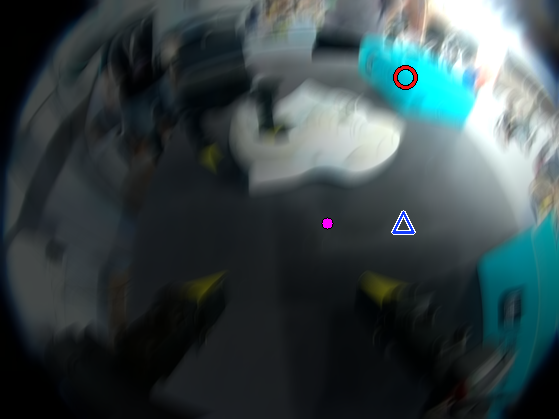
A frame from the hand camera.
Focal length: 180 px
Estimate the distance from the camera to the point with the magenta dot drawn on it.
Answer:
255 mm.
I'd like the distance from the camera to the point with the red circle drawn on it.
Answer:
306 mm from the camera.
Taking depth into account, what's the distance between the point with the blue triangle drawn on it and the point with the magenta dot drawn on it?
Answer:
Looks like 122 mm.
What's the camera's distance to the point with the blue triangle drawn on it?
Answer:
245 mm from the camera.
